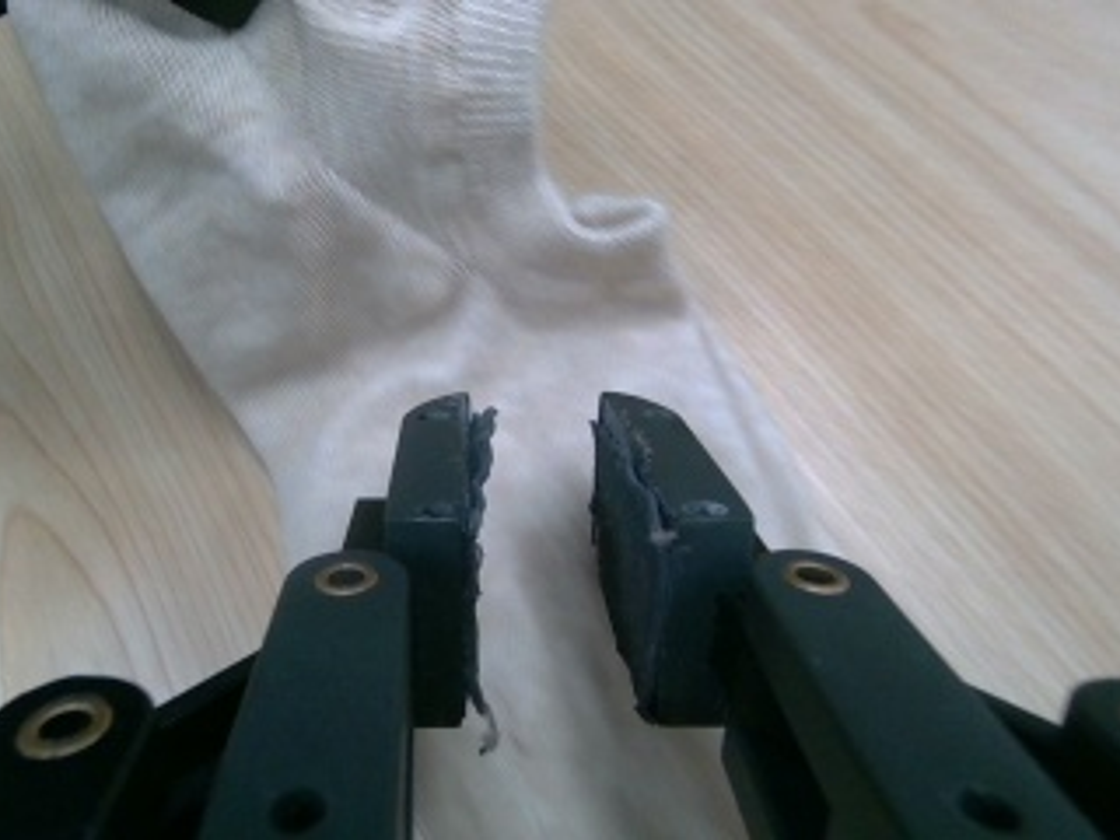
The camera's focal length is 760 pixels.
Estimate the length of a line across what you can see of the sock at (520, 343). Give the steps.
True size ≈ 8.0 cm
Opposite edges: (273, 472), (674, 264)
Apparent size = sqrt((674 - 273)^2 + (472 - 264)^2) = 452 px
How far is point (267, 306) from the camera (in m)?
0.125
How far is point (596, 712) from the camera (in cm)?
11.9
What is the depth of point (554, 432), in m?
0.133
